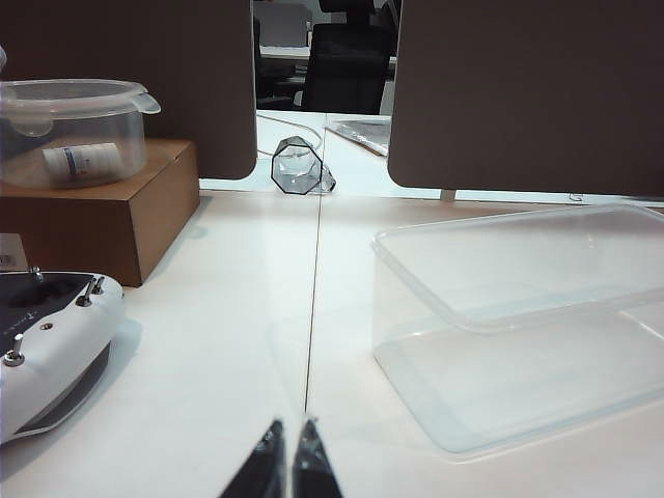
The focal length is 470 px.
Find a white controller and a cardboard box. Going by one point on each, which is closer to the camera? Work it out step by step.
White controller: pixel (48, 349), depth ≈ 29.1 cm
Cardboard box: pixel (100, 218), depth ≈ 46.4 cm
Comparison: 29.1 < 46.4
Answer: white controller
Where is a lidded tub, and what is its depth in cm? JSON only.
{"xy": [74, 129], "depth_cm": 44.7}
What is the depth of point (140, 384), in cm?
35.1
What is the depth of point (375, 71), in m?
2.435
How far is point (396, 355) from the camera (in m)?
0.396
